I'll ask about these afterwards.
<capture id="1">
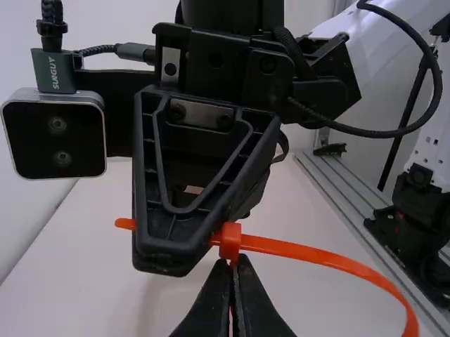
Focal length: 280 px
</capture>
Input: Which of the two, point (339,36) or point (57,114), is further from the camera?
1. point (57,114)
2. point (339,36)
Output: 2
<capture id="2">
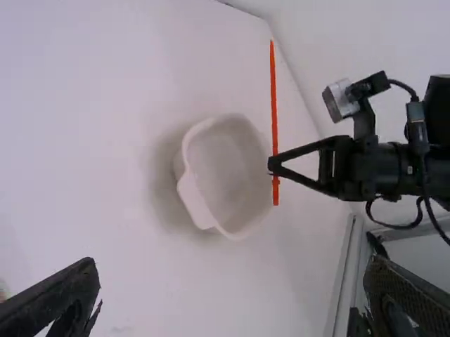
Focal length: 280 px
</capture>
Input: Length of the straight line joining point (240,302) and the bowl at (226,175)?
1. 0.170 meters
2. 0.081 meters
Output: 1
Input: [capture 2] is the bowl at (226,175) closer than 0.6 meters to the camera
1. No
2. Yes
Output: 2
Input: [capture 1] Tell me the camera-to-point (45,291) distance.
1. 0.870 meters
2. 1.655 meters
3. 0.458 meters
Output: 3
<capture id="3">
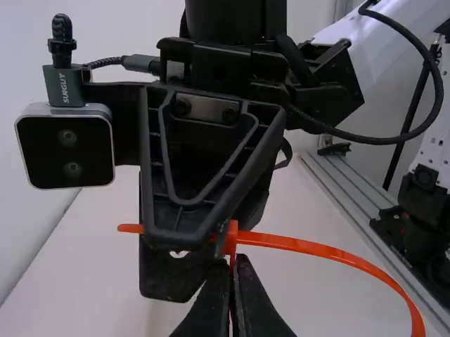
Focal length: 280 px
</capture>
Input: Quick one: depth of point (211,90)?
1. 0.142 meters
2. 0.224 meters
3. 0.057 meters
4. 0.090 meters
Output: 1
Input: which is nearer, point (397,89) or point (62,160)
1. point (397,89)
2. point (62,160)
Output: 2
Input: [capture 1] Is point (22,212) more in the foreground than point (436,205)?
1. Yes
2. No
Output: 2
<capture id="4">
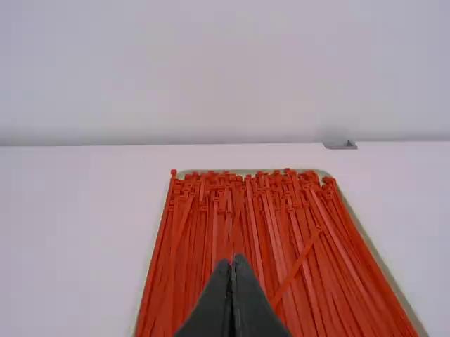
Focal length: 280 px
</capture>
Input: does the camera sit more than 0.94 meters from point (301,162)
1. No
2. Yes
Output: 1
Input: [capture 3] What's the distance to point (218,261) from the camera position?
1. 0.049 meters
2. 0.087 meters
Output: 2
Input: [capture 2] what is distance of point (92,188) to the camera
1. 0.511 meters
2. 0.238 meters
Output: 2
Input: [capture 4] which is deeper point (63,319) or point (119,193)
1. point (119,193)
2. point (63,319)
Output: 1
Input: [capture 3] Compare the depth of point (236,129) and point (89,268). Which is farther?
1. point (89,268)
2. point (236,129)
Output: 1
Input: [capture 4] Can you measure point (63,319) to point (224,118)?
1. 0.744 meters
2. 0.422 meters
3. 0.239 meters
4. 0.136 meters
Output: 2
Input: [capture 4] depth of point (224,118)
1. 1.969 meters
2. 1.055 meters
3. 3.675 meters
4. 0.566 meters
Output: 4
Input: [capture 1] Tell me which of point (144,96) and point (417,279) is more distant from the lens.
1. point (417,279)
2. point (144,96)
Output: 1
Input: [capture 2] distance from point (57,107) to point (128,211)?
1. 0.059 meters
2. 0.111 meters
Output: 2
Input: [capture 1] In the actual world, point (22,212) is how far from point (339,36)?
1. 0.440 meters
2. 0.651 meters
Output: 2
